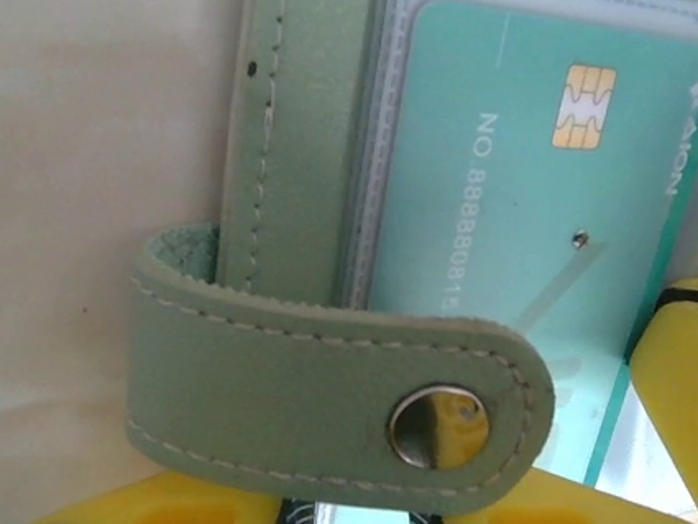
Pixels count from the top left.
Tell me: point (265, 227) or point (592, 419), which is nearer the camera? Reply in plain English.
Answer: Closer: point (265, 227)
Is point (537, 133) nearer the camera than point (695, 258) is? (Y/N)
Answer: Y
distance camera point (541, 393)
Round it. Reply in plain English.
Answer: Estimated at 6 centimeters.
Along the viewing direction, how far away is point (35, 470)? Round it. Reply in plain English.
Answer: Depth: 8 centimeters.
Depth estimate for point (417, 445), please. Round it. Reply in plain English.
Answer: It's about 6 centimeters away.
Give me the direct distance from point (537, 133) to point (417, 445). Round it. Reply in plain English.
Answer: Estimated: 4 centimeters.
